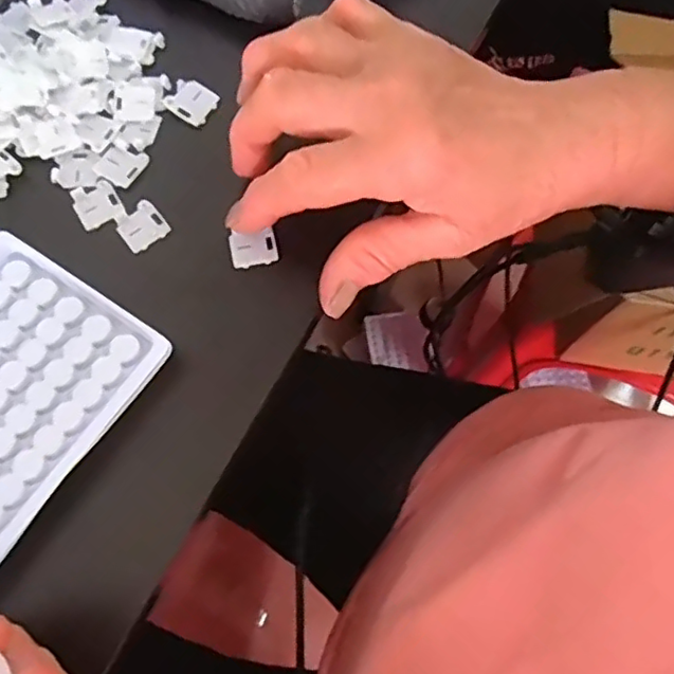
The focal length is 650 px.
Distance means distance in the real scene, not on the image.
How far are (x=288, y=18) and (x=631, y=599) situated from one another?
0.29m

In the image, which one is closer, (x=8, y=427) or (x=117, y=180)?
(x=8, y=427)

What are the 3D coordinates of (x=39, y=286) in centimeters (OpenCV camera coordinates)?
(-12.9, -2.2, 27.6)

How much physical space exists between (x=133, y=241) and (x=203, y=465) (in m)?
0.11

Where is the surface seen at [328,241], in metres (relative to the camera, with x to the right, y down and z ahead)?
(-0.004, -0.043, 0.290)

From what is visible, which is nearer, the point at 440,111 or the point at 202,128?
the point at 440,111

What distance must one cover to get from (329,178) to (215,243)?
0.07 meters

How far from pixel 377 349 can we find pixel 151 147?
2.302 ft

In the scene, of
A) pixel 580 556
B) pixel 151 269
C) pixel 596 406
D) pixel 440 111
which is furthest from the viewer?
pixel 596 406

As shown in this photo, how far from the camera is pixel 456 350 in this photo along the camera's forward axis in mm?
918

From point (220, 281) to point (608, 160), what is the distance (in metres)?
0.17

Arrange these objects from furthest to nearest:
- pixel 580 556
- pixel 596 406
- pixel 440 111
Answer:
1. pixel 596 406
2. pixel 440 111
3. pixel 580 556

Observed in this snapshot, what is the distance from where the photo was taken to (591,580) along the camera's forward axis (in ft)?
0.68

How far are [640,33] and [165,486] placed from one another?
55.9 cm

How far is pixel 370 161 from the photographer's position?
0.24 m

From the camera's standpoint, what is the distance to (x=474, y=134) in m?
0.24

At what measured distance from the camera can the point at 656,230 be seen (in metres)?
0.31

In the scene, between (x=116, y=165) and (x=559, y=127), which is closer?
(x=559, y=127)

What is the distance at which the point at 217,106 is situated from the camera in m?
0.32

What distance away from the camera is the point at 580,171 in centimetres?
25.5

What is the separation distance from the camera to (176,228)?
0.29 meters

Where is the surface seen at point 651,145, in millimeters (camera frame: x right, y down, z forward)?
(121, -74, 254)

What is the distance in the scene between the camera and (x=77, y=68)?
0.32m
